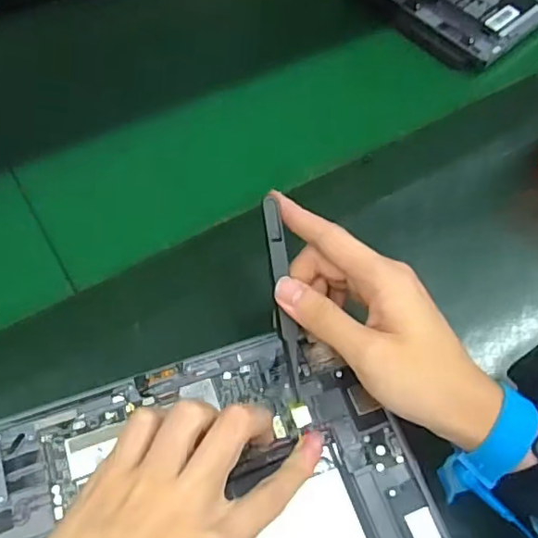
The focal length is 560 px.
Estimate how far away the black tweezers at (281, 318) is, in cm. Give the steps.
Opposite edges: (268, 194), (298, 401)
True size across the view ≈ 11.5 cm
Size in pixels = √((298 - 268)² + (401 - 194)²) = 209 px
Depth = focal length · true size / size in pixels = 560 · 11.5 / 209 = 30.8 cm
